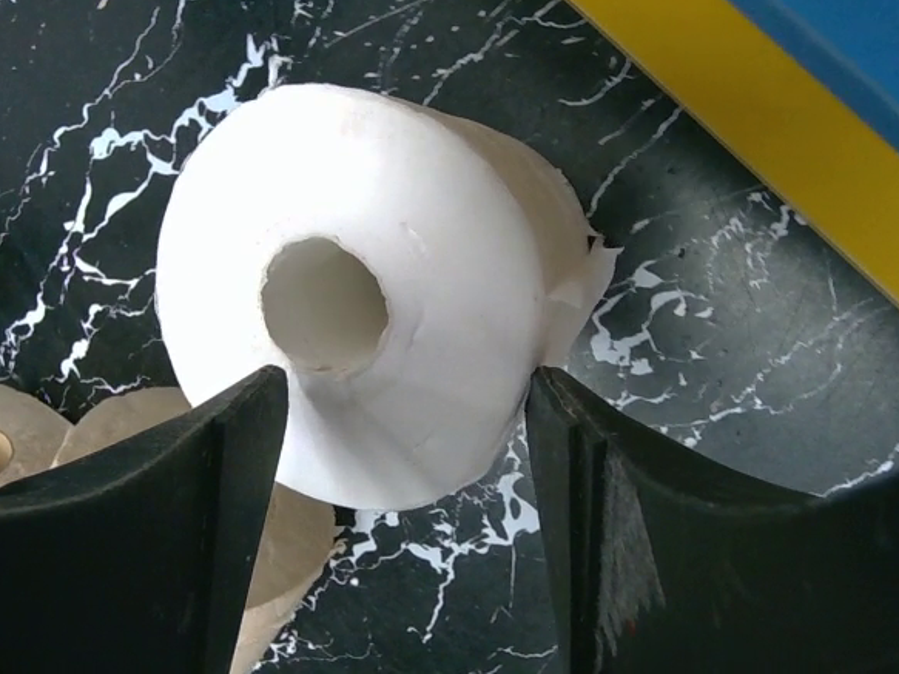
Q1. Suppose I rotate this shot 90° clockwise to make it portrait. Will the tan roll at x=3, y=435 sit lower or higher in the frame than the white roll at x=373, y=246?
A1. higher

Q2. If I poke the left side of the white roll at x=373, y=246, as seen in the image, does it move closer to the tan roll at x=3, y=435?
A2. no

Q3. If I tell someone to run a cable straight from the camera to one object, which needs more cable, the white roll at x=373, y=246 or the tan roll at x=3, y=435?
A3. the tan roll

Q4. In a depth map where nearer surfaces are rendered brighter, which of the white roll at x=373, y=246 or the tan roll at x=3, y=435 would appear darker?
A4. the tan roll

